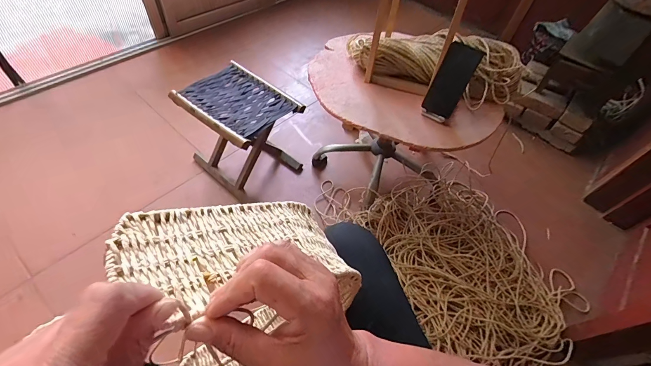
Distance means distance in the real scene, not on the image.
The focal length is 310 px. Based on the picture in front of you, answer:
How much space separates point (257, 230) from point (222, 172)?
32.08 inches

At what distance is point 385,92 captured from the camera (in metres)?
0.819

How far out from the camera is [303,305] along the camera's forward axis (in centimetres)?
21.1

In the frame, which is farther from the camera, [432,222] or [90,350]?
[432,222]

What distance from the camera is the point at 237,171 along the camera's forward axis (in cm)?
109.6

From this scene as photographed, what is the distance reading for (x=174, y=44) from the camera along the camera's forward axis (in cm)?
151.3

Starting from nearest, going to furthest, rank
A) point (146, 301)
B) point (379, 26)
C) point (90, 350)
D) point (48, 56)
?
point (90, 350) → point (146, 301) → point (379, 26) → point (48, 56)

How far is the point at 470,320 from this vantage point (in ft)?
2.669

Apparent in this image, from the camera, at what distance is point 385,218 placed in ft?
3.297

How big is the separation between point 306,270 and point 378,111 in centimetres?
59.6

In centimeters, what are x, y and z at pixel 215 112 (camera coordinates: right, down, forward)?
(-31.2, -20.2, 88.0)

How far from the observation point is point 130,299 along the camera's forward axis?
16.8 cm

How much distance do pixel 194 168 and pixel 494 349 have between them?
1.056m

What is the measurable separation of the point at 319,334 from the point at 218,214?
0.163 meters

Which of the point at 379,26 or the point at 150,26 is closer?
the point at 379,26

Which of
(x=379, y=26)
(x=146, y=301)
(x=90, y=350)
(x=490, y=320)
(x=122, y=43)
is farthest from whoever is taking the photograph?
(x=122, y=43)

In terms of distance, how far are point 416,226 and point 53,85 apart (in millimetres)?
1535

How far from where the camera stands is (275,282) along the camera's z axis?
209 mm

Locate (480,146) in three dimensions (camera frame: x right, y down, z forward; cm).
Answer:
(59.5, -13.9, 118.5)

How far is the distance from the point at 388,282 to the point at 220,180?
773mm

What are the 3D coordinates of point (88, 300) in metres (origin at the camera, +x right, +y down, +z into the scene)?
(-0.120, 0.059, 0.156)

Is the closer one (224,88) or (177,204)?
(224,88)

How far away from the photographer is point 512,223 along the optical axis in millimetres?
1080
